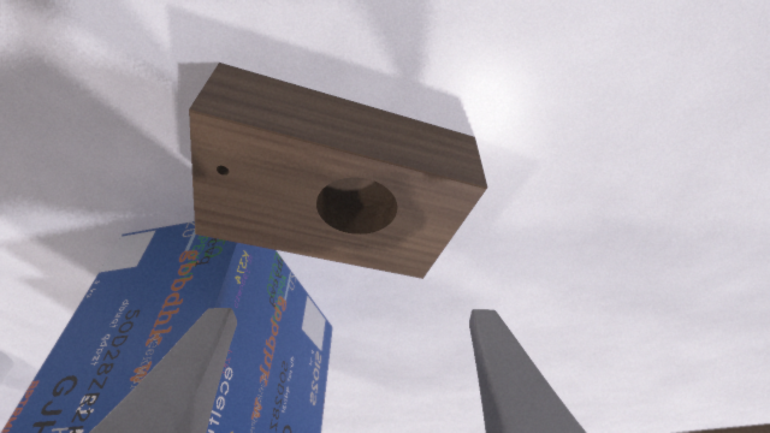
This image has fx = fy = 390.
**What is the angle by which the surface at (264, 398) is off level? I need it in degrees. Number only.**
90

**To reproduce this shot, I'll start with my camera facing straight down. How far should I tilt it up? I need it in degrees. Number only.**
47

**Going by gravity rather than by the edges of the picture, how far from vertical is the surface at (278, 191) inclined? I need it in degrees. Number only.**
90

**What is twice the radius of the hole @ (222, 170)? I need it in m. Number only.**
0.004

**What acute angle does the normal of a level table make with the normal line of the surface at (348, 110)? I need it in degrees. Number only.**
90

